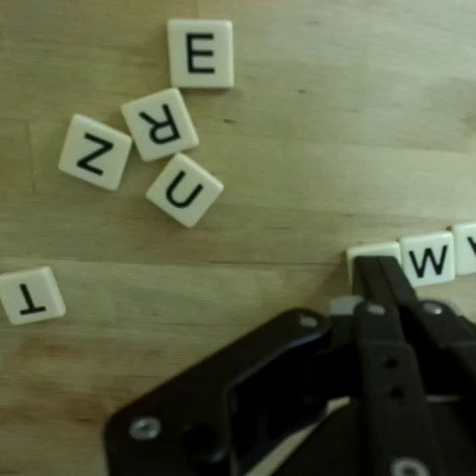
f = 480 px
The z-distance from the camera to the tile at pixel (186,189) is 156 mm.
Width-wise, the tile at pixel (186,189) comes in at 18 mm.
